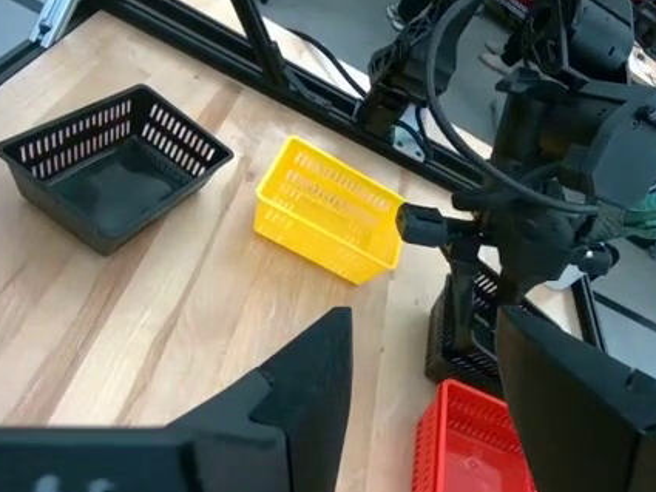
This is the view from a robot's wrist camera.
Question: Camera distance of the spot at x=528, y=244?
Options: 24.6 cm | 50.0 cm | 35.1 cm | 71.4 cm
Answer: 35.1 cm

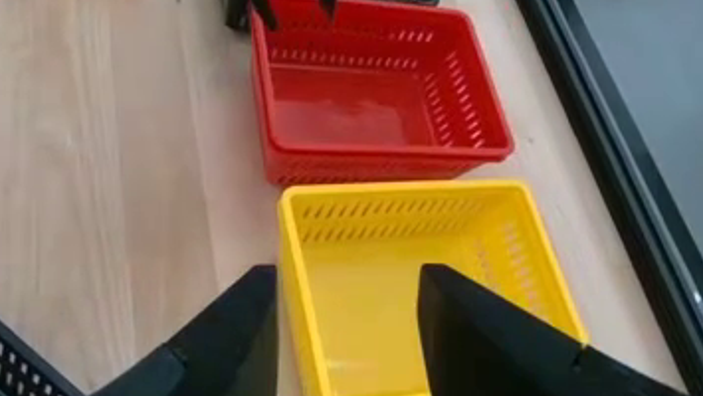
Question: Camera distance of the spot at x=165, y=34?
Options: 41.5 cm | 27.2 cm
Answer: 41.5 cm

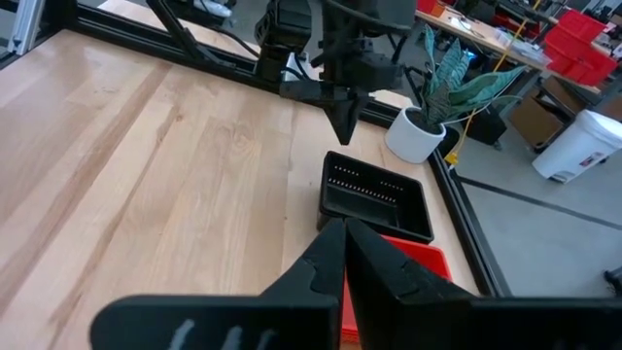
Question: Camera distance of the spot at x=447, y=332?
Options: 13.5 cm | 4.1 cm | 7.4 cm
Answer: 4.1 cm

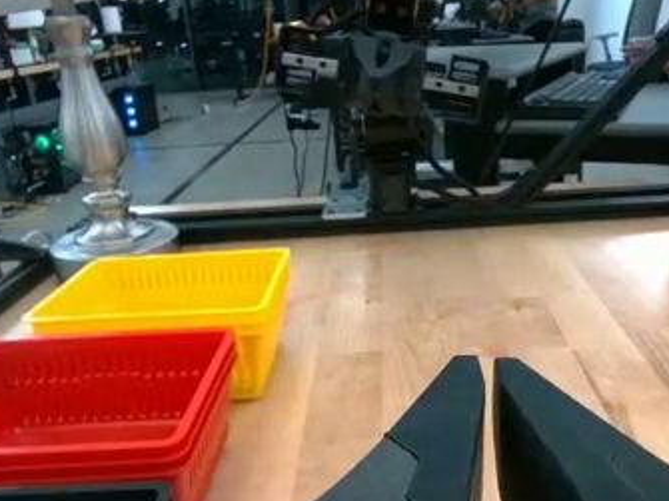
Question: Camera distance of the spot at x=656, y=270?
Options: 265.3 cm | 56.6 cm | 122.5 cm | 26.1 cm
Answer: 56.6 cm

